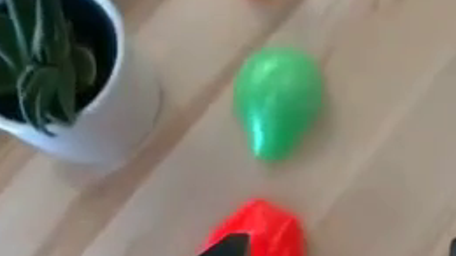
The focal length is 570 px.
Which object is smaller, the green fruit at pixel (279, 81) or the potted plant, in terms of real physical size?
green fruit

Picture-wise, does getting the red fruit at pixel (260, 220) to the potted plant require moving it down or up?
up

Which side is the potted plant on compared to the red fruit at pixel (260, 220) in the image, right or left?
left

